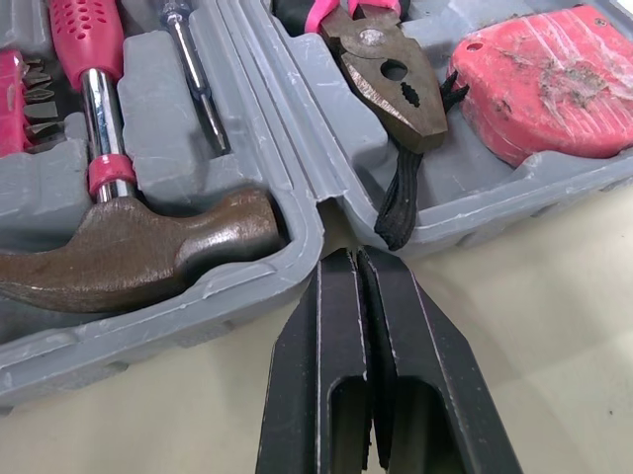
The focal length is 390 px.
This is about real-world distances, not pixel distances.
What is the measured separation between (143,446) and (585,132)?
0.470ft

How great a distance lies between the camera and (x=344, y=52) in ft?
0.42

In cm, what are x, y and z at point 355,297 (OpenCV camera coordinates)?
(0.8, 1.2, 7.5)

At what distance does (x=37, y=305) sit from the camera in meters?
0.09

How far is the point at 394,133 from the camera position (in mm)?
119

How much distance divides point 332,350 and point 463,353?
2.2 centimetres

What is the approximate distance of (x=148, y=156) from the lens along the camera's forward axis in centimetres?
10.7

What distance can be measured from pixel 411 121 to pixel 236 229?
6.1cm

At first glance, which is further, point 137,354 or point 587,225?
point 587,225

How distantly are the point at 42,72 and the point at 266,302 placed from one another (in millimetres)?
116

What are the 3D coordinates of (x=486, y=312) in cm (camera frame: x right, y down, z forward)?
(4.7, 2.1, 10.5)

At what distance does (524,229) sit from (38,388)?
0.13 m

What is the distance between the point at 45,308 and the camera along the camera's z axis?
0.09 m

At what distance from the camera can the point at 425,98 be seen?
118 mm

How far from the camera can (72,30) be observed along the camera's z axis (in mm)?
129

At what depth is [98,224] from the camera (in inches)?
3.68

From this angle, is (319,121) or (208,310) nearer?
(208,310)

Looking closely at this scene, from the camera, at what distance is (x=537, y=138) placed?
0.11 metres

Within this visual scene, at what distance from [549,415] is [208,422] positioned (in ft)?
0.28

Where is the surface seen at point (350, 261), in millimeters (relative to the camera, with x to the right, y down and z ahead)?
(8, 6, 91)

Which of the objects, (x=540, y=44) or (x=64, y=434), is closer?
(x=64, y=434)
